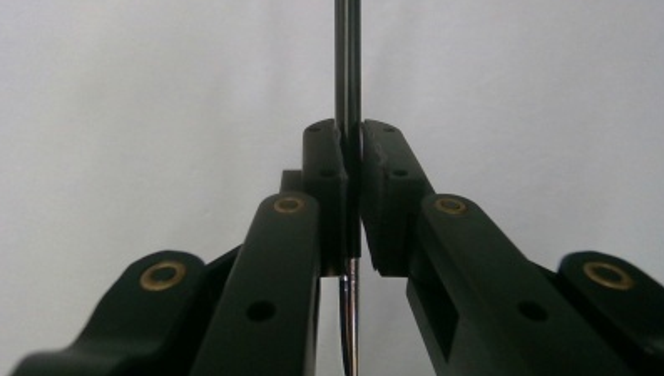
Estimate depth: the spot at pixel (208, 248). [cm] Return JSON.
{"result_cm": 16.3}
Does the rod seen at (347, 52) lie farther from the camera than the spot at pixel (109, 191)? Return JSON.
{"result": false}
quick q: the spot at pixel (415, 299) farther from cam than the spot at pixel (576, 79)? Return JSON.
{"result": false}
